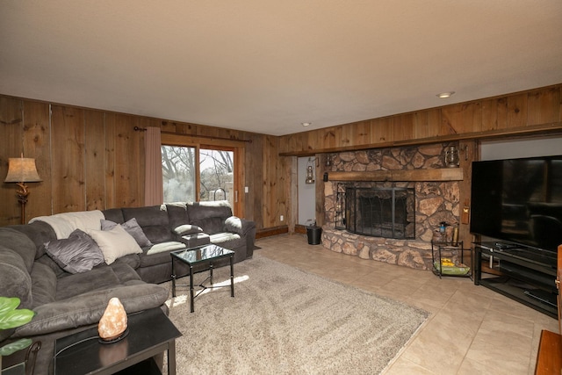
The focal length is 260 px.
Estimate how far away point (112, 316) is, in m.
1.401
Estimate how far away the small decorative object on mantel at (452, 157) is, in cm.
390.8
